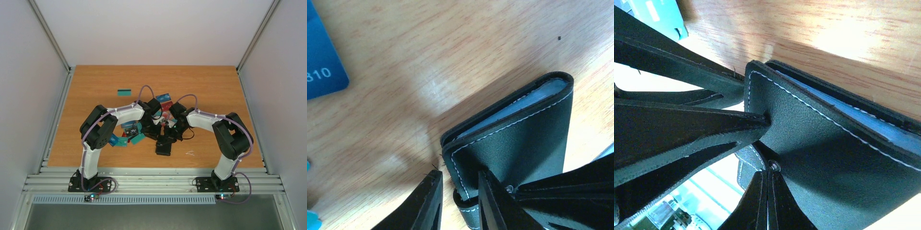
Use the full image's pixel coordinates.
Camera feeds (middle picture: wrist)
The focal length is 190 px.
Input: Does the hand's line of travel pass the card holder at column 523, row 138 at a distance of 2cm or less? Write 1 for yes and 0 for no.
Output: 0
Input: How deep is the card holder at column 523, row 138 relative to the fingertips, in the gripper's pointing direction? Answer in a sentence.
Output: In the pointing direction, the distance still to close between the jaws and the card holder at column 523, row 138 is 0.5cm.
